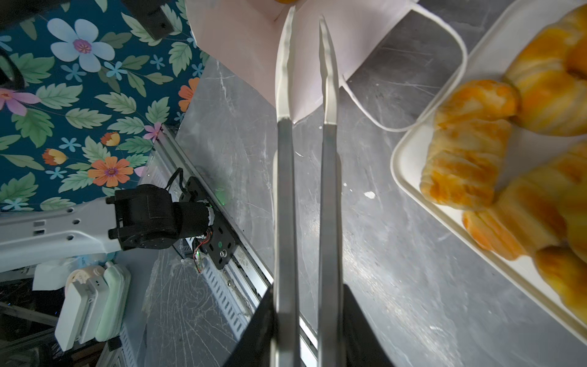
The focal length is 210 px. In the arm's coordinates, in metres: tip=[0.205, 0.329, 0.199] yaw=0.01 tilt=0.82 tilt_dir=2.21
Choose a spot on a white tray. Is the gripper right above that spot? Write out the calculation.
White tray: pixel (410, 149)
Spot straight below the gripper: (386, 244)
Error right in the picture ≈ 0.034 m
Error up in the picture ≈ 0.105 m
Picture right, in the arm's axes = (cos(yaw), sin(yaw)) = (cos(0.01), sin(0.01)) = (1.000, 0.010)
Picture up, in the arm's axes = (-sin(yaw), cos(yaw)) = (-0.010, 1.000)
Move = error right × picture right + error up × picture up = 0.034 × (1.000, 0.010) + 0.105 × (-0.010, 1.000) = (0.033, 0.105) m
Goal = tip + move = (0.205, 0.329) + (0.033, 0.105) = (0.238, 0.434) m
Distance to move = √(0.033² + 0.105²) = 0.110 m
Lined up (within 0.02 m)? 0.110 ≥ 0.02, so no
